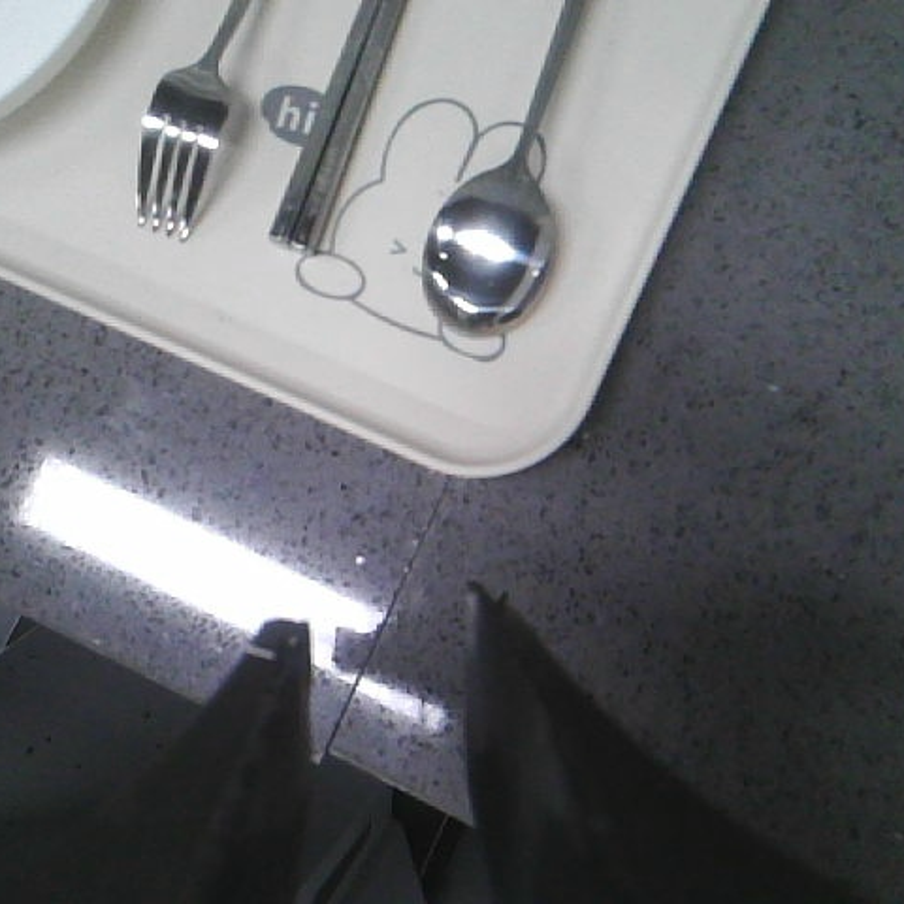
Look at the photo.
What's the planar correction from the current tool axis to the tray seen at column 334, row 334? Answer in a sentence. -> Adjust 0.017 metres to the left and 0.000 metres up.
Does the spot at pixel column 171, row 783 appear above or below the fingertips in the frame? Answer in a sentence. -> In the frame, the spot at pixel column 171, row 783 is below the fingertips.
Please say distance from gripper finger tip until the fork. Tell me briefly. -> Something like 0.210 metres.
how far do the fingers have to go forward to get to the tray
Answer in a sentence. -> That'd be 0.173 metres.
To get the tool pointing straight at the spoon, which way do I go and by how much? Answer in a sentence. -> Jog 0.027 metres to the right and 0.028 metres up.
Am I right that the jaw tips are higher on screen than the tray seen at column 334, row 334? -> No.
